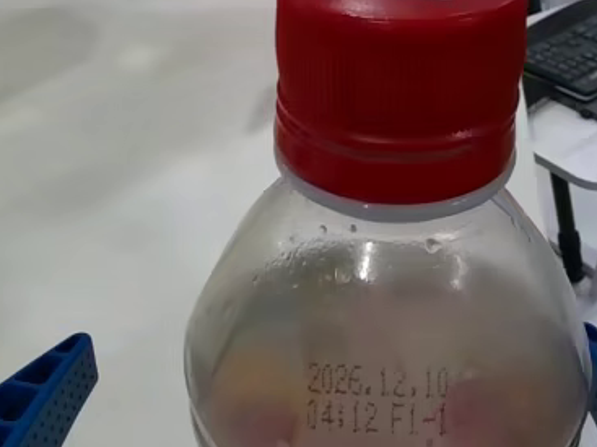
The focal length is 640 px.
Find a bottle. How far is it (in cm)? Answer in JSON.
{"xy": [387, 327], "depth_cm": 8.0}
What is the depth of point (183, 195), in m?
0.394
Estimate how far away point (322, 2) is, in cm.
6.9
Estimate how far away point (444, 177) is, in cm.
7.4
